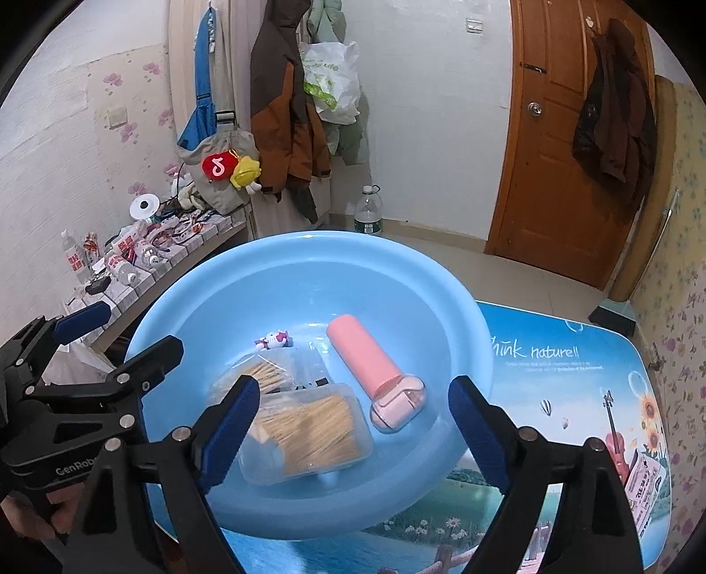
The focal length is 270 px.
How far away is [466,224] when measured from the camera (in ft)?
4.658

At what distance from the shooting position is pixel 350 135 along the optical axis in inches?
42.73

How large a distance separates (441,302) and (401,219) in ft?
4.808

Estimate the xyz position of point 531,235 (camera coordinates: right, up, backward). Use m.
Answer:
(1.010, 0.374, -1.262)

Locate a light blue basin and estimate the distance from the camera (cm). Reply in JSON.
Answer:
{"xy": [185, 309], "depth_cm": 20.5}

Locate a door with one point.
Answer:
[565, 155]

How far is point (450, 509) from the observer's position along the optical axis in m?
0.147

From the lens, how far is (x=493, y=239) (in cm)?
138.8

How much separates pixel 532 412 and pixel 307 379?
8.40 inches

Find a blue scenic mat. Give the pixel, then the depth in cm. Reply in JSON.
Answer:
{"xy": [574, 375], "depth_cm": 22.5}

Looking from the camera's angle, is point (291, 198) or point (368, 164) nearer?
point (291, 198)

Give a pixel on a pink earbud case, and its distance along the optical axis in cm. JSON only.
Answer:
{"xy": [397, 406], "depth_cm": 17.6}

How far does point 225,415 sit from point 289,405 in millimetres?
124

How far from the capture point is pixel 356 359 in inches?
8.97

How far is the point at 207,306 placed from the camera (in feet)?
0.738

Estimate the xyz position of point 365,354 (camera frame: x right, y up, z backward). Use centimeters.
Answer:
(1.0, -4.5, -22.8)

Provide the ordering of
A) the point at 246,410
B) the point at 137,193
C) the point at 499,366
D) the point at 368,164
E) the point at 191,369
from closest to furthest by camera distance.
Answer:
the point at 246,410 < the point at 191,369 < the point at 499,366 < the point at 137,193 < the point at 368,164

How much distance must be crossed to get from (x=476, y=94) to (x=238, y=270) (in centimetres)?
139.6

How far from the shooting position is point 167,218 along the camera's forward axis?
81.8 centimetres

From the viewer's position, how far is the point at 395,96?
43.03 inches

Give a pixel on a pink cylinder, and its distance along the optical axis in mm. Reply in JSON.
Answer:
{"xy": [362, 349], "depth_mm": 232}

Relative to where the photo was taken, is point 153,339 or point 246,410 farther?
point 153,339
